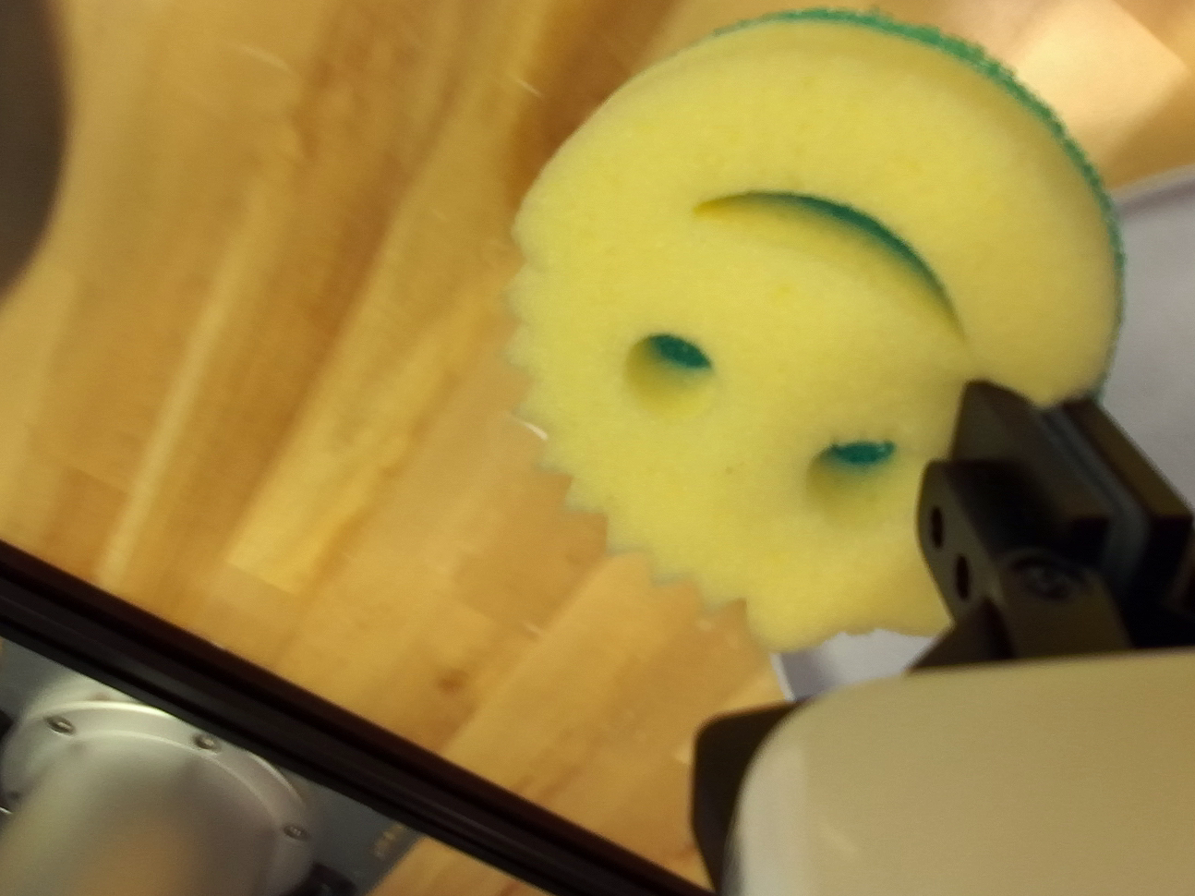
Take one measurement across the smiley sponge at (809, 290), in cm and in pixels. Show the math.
Actual size: about 9.4 cm
Edge pixels: (644, 555), (965, 44)
Size in the image = sqrt((965 - 644)^2 + (555 - 44)^2) = 603 px
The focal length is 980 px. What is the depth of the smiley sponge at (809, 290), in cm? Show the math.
Distance from the camera = focal length * actual size / size in the image = 980 * 9.4 / 603 = 15.3 cm
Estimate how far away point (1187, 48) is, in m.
0.221
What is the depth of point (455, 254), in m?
0.263
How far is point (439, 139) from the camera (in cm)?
24.6
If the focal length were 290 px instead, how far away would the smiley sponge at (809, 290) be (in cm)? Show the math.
Distance from the camera = focal length * actual size / size in the image = 290 * 9.4 / 603 = 4.5 cm
